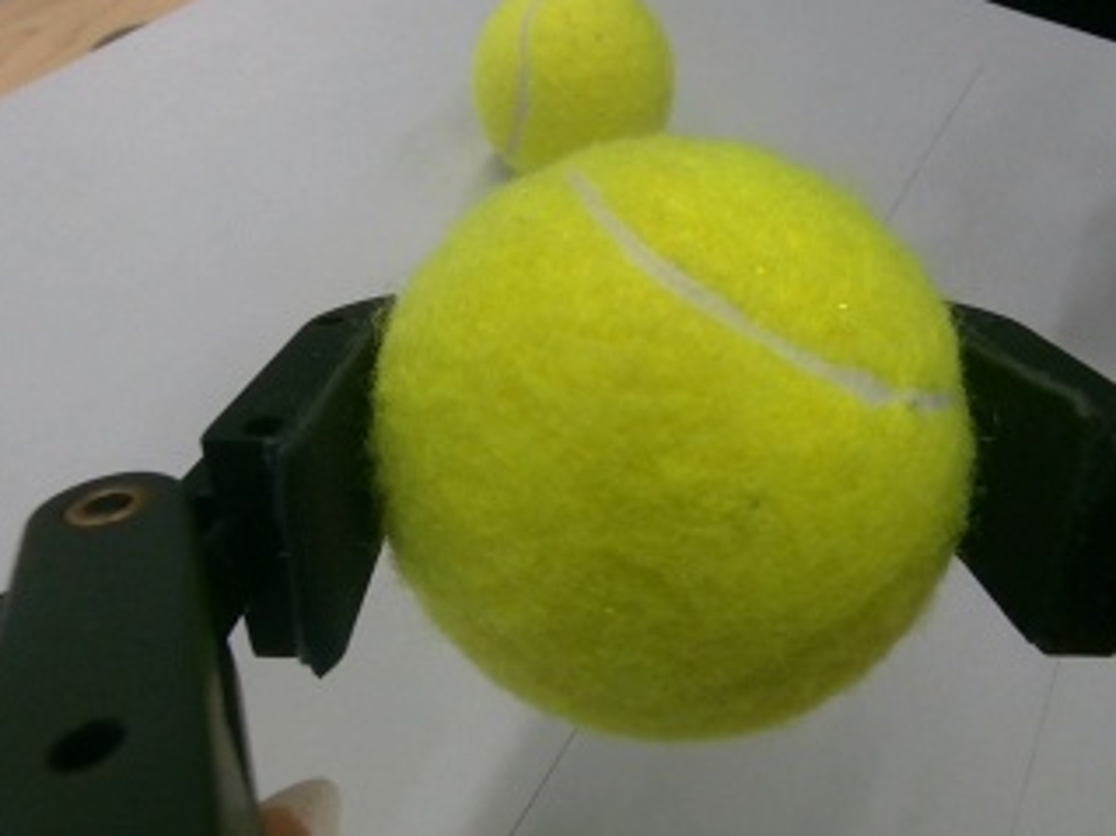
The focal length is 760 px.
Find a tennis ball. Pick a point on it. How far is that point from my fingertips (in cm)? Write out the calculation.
Where the fingertips would meet: at (637, 383), depth ≈ 10.8 cm
Tennis ball: at (669, 438), depth ≈ 7.1 cm
Ahead = object depth − fingertip depth = 7.1 − 10.8 = -3.7 cm
Right of the fingertips ≈ 0.1 cm
Down from the fingertips ≈ 0.7 cm
Total distance = √(ahead² + right² + down²) = √((-3.7)² + 0.1² + 0.7²) = 3.8 cm
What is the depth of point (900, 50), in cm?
34.2
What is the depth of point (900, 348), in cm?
7.6
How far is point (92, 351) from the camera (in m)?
0.218
